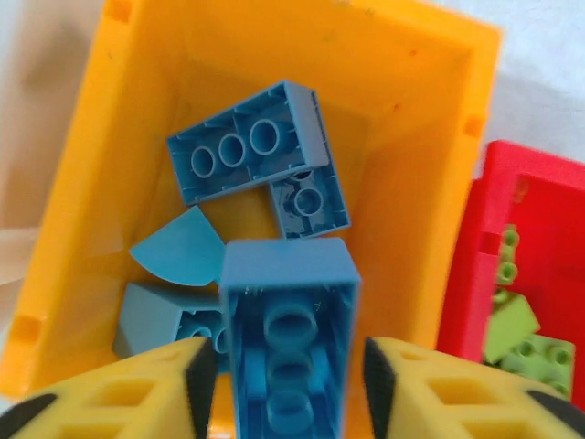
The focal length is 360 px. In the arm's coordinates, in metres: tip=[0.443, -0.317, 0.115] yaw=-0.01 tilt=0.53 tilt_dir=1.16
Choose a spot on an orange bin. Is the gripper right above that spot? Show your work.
Orange bin: pixel (398, 70)
Spot straight below the gripper: (287, 353)
Error right in the image: about 0.049 m
Error up in the image: about 0.093 m
Image right, in the arm's axes = (cos(yaw), sin(yaw)) = (cos(-0.01), sin(-0.01)) = (1.000, -0.010)
Image up, in the arm's axes = (-sin(yaw), cos(yaw)) = (0.010, 1.000)
Move = error right * image right + error up * image up = 0.049 * (1.000, -0.010) + 0.093 * (0.010, 1.000) = (0.050, 0.093) m
Target = tip + move = (0.443, -0.317) + (0.050, 0.093) = (0.493, -0.224) m
Length of the move = sqrt(0.050^2 + 0.093^2) = 0.106 m
Lined up (within 0.02 m)? 0.106 >= 0.02, so no
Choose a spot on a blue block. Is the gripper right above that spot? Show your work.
Blue block: pixel (262, 141)
Spot straight below the gripper: (287, 353)
Error right in the image: about -0.001 m
Error up in the image: about 0.067 m
Image right, in the arm's axes = (cos(yaw), sin(yaw)) = (cos(-0.01), sin(-0.01)) = (1.000, -0.010)
Image up, in the arm's axes = (-sin(yaw), cos(yaw)) = (0.010, 1.000)
Move = error right * image right + error up * image up = -0.001 * (1.000, -0.010) + 0.067 * (0.010, 1.000) = (0.000, 0.067) m
Target = tip + move = (0.443, -0.317) + (0.000, 0.067) = (0.443, -0.250) m
Length of the move = sqrt(0.000^2 + 0.067^2) = 0.067 m
Lined up (within 0.02 m)? 0.067 >= 0.02, so no
